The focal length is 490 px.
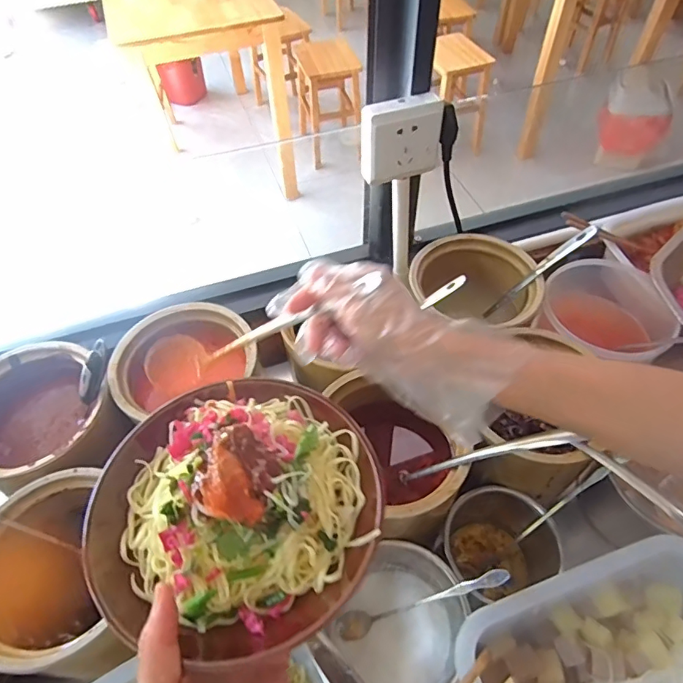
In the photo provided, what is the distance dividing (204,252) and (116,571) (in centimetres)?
212.8

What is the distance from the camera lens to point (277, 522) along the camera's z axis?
0.302 metres

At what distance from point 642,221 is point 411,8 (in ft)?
1.925

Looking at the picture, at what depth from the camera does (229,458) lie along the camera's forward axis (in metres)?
0.306

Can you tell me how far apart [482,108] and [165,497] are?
2674mm

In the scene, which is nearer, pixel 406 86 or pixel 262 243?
pixel 406 86

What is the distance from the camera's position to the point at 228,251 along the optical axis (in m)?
2.292

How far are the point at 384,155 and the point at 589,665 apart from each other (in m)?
0.545

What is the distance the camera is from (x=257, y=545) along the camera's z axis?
305 mm

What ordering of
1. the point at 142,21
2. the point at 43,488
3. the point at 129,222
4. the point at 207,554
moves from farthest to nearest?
the point at 129,222 > the point at 142,21 > the point at 43,488 > the point at 207,554

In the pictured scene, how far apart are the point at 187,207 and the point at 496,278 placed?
2.104 m

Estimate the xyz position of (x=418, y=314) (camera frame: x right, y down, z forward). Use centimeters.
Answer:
(5.7, -2.0, 36.1)

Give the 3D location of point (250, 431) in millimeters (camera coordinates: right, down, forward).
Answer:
(-59, 59, 317)

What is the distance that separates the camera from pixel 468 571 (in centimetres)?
53.5

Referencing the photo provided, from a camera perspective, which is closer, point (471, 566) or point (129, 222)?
point (471, 566)

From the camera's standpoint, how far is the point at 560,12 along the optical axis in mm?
2131

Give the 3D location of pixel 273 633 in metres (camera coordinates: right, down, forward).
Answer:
(-0.040, 0.173, 0.291)

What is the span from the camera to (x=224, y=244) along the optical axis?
234.6cm

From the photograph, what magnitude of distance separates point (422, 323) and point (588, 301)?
46.8 centimetres

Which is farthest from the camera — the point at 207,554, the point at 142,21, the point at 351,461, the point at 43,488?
the point at 142,21

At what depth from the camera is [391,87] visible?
1.808ft

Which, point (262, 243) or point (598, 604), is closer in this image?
point (598, 604)

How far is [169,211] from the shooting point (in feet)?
7.836
